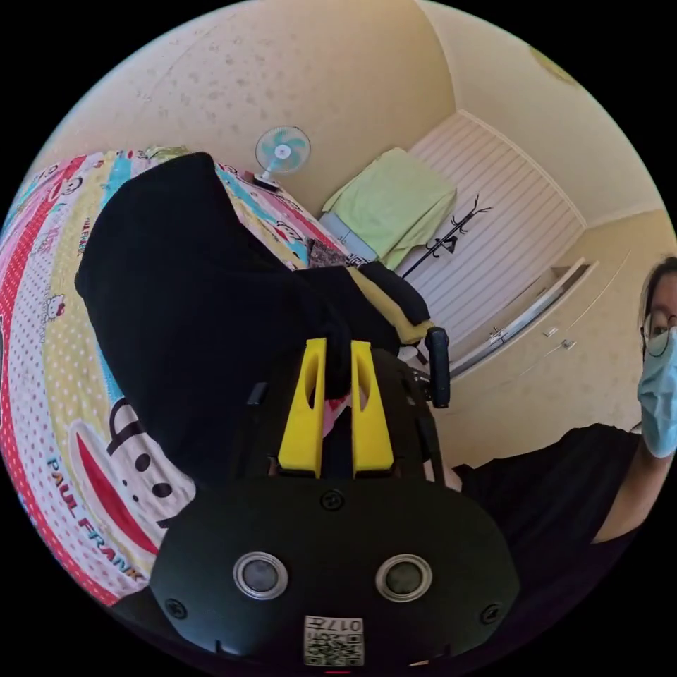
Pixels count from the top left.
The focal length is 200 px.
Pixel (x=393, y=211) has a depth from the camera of 177 centimetres.
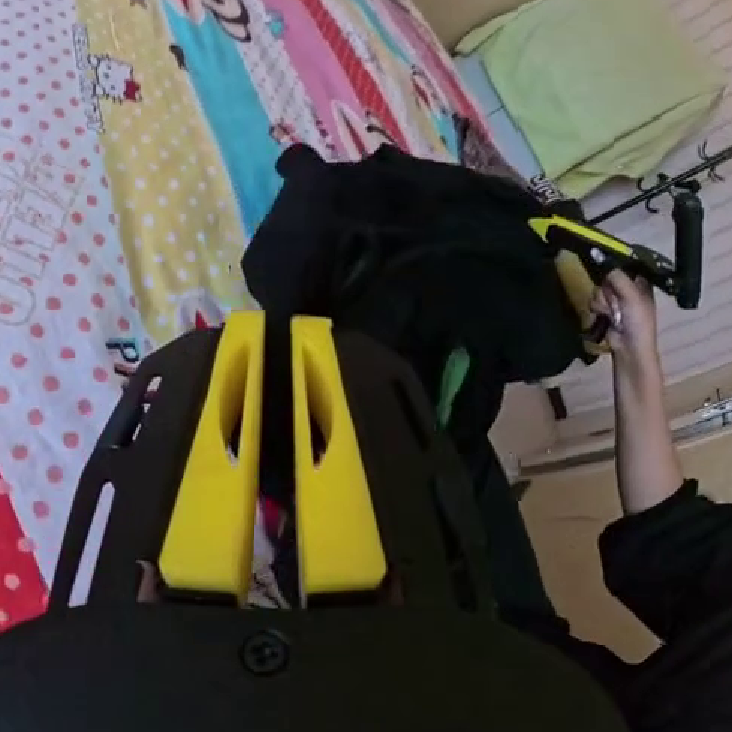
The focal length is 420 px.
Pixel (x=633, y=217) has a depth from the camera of 212 centimetres.
